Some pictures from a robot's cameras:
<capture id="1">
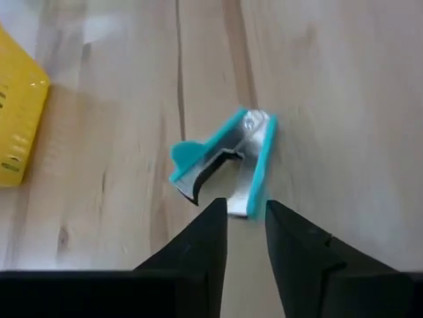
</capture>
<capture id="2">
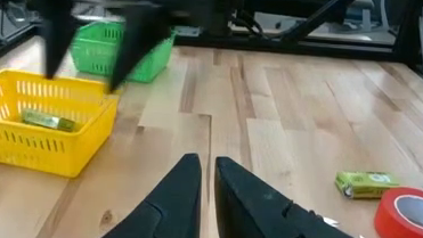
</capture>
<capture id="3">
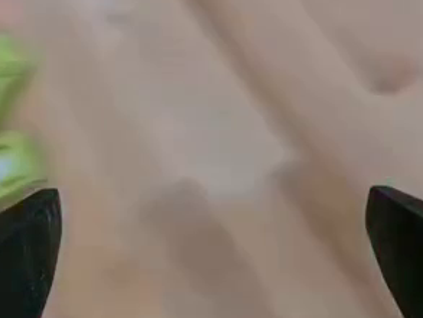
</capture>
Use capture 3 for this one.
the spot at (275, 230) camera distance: 20.8 cm
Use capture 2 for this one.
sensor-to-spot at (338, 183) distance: 38.5 cm
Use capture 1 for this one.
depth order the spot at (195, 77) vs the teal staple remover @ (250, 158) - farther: the spot at (195, 77)
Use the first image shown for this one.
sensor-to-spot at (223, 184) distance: 14.8 cm
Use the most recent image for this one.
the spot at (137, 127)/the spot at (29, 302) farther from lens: the spot at (137, 127)
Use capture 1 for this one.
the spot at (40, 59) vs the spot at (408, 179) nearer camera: the spot at (408, 179)
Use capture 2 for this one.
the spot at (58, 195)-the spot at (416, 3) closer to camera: the spot at (58, 195)
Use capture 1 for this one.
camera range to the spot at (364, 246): 11.3 cm
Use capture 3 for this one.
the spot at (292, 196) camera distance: 20.8 cm
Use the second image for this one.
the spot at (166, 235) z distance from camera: 6.2 cm
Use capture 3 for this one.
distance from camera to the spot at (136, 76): 22.6 cm
